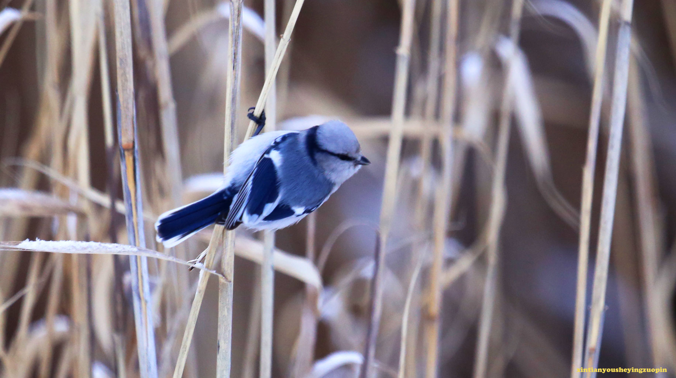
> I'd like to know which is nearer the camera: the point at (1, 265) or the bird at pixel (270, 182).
the bird at pixel (270, 182)
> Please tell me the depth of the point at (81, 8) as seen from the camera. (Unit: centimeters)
about 30.8cm
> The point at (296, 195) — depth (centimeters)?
about 32.3cm
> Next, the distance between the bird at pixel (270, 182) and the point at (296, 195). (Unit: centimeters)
about 2.0cm
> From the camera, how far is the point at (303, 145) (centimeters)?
about 34.2cm
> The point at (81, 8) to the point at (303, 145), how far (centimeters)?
about 13.3cm
